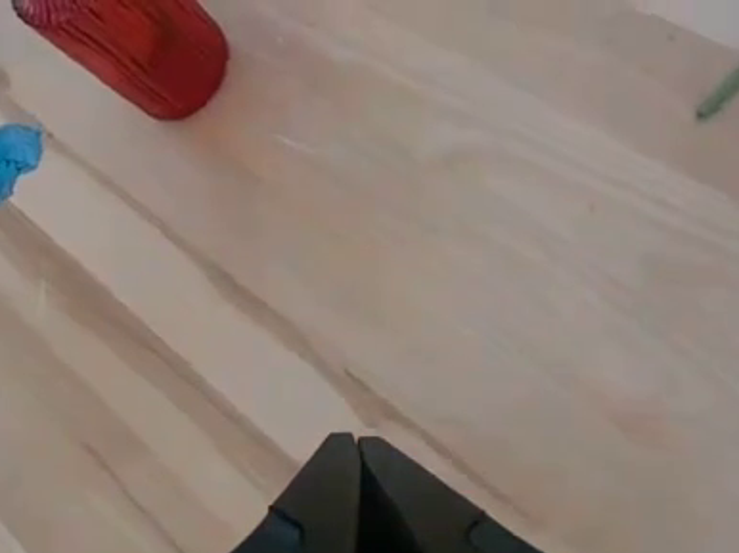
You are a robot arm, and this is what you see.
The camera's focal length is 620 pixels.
hand move to the red vase (inches; count right and down and forward as positive) = [-3.1, -3.3, 8.0]
